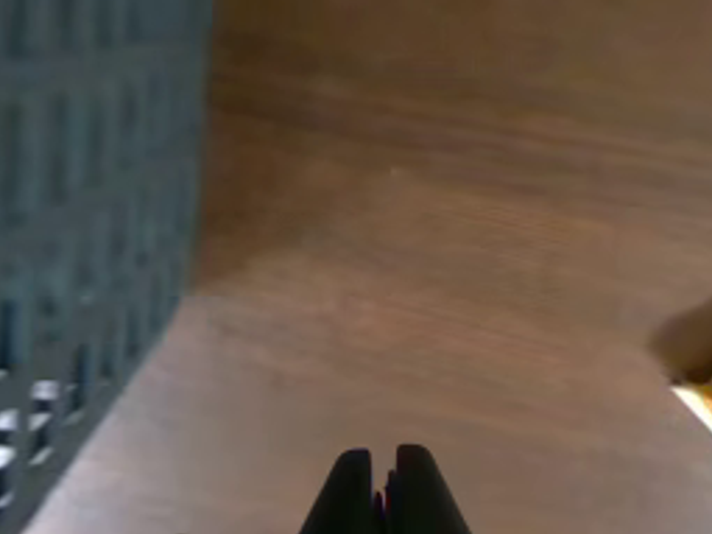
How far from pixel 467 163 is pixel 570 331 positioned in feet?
0.269

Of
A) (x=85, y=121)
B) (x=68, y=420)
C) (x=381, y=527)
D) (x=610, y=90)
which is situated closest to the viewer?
(x=381, y=527)

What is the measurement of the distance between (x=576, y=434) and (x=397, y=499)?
32.3cm

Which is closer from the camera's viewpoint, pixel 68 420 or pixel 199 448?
pixel 68 420

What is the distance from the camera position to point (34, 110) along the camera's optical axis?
0.700 ft

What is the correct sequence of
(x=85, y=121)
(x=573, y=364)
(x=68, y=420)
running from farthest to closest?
(x=573, y=364)
(x=68, y=420)
(x=85, y=121)

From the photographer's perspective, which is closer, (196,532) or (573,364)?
(573,364)

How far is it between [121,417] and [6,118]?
0.253 m

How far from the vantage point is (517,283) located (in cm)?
37.6

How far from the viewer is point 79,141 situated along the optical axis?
9.70 inches

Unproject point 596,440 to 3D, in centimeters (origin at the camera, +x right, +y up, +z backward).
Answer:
(10.2, -7.2, -38.8)

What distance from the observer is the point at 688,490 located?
0.385m

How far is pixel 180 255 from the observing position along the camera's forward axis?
0.385 meters

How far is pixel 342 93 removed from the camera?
14.54 inches

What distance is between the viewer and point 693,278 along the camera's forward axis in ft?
1.184

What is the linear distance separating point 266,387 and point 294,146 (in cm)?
10.8

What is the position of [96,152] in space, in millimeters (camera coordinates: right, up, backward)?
(-74, 33, -260)

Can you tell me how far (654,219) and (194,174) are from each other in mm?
190

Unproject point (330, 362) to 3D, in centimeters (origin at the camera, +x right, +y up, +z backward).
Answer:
(-1.0, -4.0, -40.2)

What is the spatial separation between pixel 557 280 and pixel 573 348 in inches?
1.16

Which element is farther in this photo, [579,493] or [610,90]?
[579,493]

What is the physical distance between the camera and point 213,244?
15.65 inches

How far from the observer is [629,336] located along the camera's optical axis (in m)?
0.373
